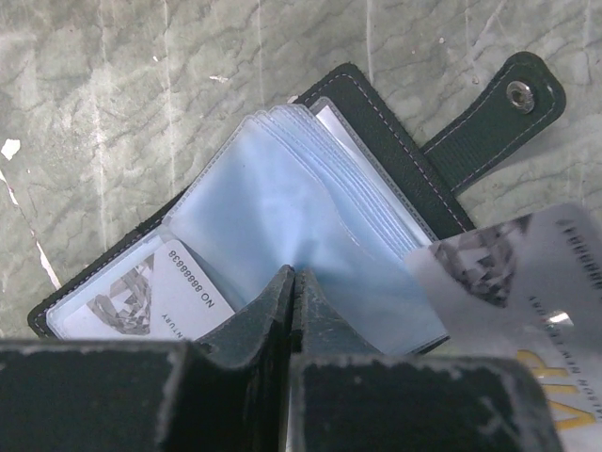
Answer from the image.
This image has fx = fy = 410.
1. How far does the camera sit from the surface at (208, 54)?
The depth is 5.8 in.
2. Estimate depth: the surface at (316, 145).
That's 5.6 in.
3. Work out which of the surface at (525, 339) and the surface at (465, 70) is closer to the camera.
the surface at (525, 339)
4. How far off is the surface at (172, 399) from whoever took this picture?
Estimated at 1.3 in.
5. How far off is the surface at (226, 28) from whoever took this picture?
5.8 in from the camera.
